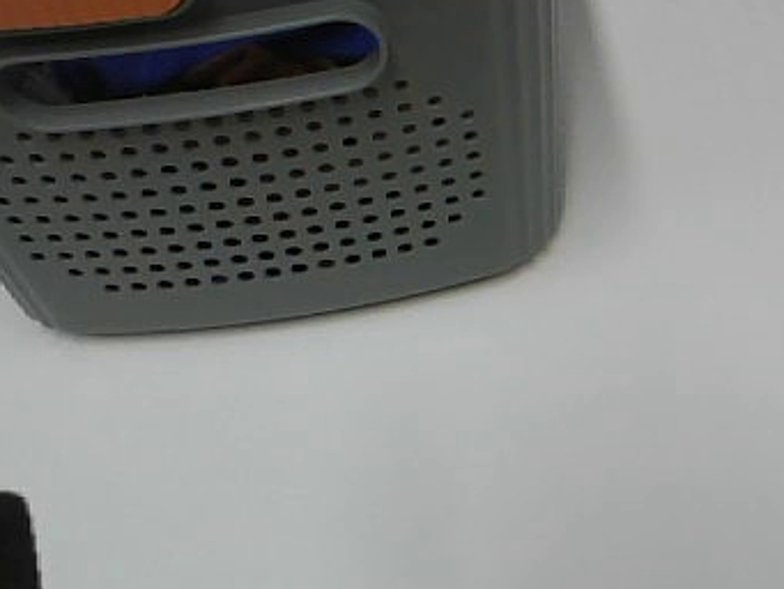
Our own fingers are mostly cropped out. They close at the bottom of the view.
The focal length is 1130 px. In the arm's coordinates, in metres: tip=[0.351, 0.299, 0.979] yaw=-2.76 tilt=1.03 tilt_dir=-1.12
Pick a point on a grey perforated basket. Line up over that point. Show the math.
Grey perforated basket: pixel (286, 180)
Spot straight below the gripper: below the picture
Gap right in the picture: about -0.083 m
Gap up in the picture: about 0.215 m
Picture right, in the arm's axes = (cos(yaw), sin(yaw)) = (cos(-2.76), sin(-2.76)) = (-0.928, -0.372)
Picture up, in the arm's axes = (-sin(yaw), cos(yaw)) = (0.372, -0.928)
Move = gap right * picture right + gap up * picture up = -0.083 * (-0.928, -0.372) + 0.215 * (0.372, -0.928) = (0.157, -0.169) m
Goal = tip + move = (0.351, 0.299) + (0.157, -0.169) = (0.508, 0.130) m
Distance to move = sqrt(0.157^2 + (-0.169)^2) = 0.231 m
Lined up before moving (within 0.02 m)? 0.231 >= 0.02, so no
